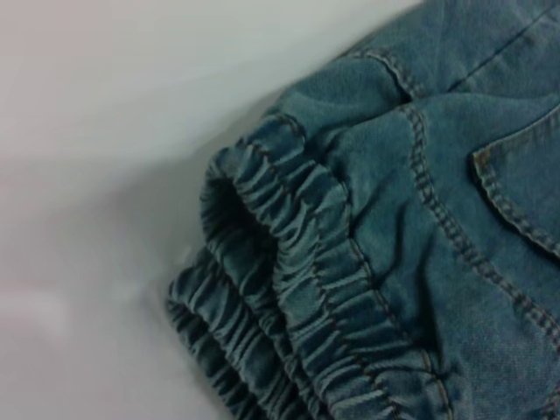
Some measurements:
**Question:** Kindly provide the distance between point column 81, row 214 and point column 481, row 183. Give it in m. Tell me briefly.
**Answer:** Roughly 0.184 metres.

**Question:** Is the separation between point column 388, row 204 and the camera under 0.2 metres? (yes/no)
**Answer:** No

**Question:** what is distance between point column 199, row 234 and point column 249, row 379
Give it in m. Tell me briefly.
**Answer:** They're about 0.062 metres apart.

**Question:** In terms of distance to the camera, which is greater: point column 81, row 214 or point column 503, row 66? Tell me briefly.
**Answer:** Point column 503, row 66, by depth.

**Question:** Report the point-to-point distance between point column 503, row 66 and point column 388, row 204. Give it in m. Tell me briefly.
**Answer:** Roughly 0.119 metres.

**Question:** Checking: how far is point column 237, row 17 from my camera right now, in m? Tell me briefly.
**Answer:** Approximately 0.269 metres.

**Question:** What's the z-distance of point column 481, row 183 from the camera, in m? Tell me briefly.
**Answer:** Roughly 0.262 metres.

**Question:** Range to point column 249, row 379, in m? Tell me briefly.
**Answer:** Its depth is about 0.199 metres.

